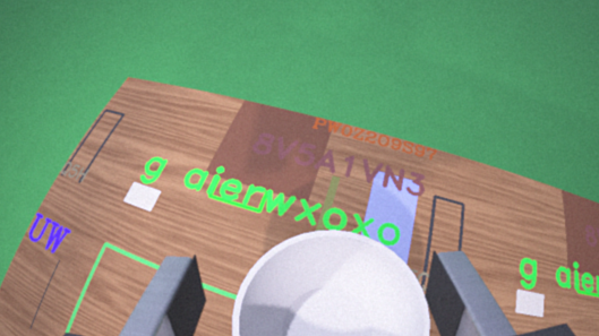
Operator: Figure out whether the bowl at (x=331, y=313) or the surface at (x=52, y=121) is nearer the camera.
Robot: bowl at (x=331, y=313)
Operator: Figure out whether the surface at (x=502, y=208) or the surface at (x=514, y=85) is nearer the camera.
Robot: surface at (x=502, y=208)
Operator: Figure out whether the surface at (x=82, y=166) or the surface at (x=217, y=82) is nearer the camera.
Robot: surface at (x=82, y=166)
